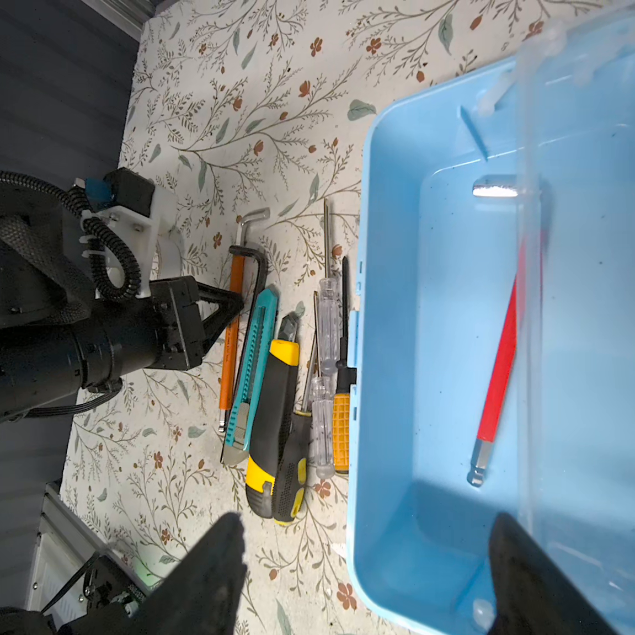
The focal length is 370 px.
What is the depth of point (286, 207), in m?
0.367
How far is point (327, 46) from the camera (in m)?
0.359
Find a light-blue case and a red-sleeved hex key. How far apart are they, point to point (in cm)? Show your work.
Light-blue case: at (389, 343), depth: about 23.5 cm
Red-sleeved hex key: at (497, 367), depth: about 23.2 cm
Offset across the image: about 6.9 cm
Depth offset = 23.5 - 23.2 = 0.3 cm
Straight-line distance = sqrt(offset across the image^2 + depth offset^2) = sqrt(6.9^2 + 0.3^2) = 6.9 cm
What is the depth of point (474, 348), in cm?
24.7
